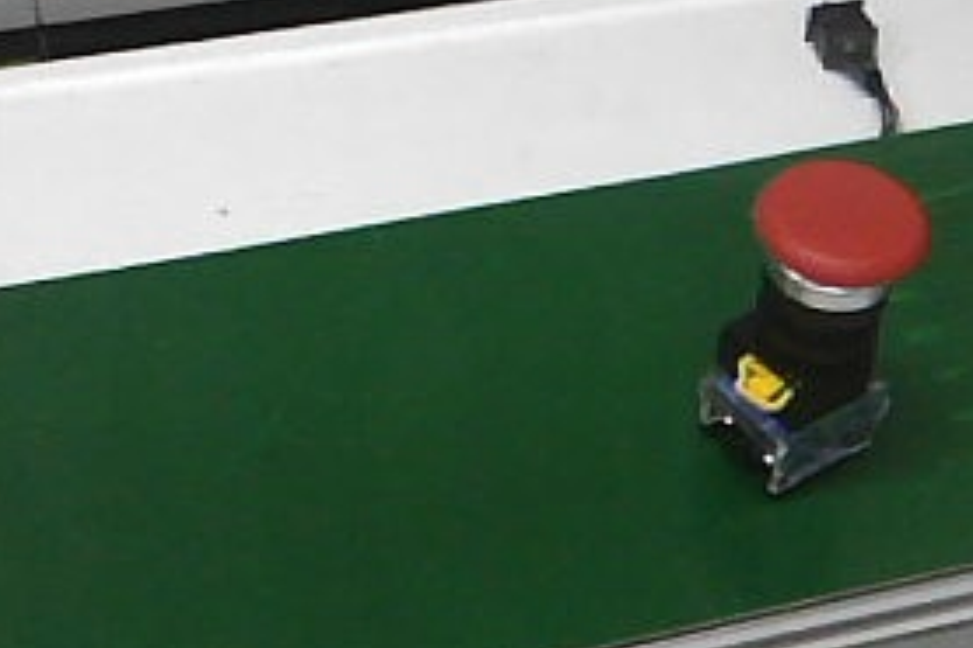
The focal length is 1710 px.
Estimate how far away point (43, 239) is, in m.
0.567
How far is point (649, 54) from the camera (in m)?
0.631
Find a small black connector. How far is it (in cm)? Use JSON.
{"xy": [845, 33], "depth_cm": 62.4}
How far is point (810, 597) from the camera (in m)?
0.396
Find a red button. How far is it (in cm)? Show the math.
Position in the image: (838, 222)
Opposite edges: (757, 224), (929, 224)
Span in pixels = 929 − 757 = 172 px
Physical span ≈ 3.6 cm
Distance from the camera = focal length × physical span ÷ span in pixels = 1710 × 3.6 ÷ 172 = 35.8 cm
